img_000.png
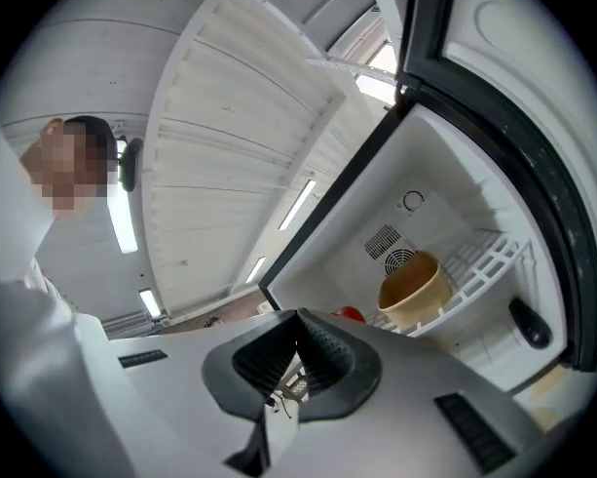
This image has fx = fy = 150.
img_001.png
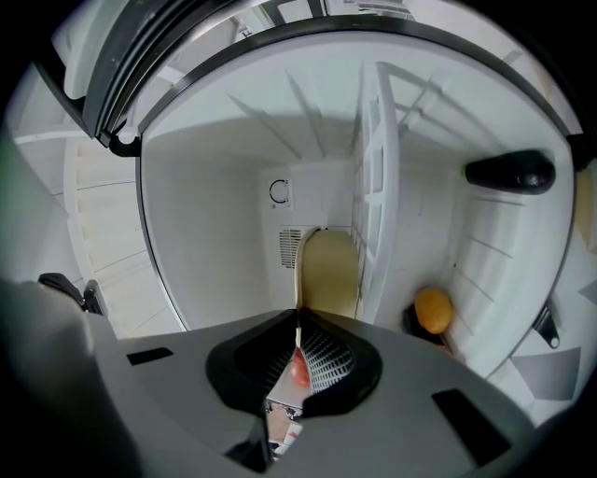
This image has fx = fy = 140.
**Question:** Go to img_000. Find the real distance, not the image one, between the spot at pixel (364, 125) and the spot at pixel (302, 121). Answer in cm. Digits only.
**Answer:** 151

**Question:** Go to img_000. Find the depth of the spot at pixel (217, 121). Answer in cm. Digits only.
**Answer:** 109

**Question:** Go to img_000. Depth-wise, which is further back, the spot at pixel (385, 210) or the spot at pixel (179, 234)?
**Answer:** spot at pixel (179, 234)

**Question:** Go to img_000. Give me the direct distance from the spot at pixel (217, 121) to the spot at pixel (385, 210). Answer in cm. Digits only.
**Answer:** 166

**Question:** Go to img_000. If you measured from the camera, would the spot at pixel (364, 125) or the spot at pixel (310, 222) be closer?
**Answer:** spot at pixel (310, 222)

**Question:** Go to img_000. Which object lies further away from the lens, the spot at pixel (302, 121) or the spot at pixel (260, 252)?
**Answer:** spot at pixel (260, 252)

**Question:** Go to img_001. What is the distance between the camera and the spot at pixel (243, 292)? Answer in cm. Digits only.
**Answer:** 24

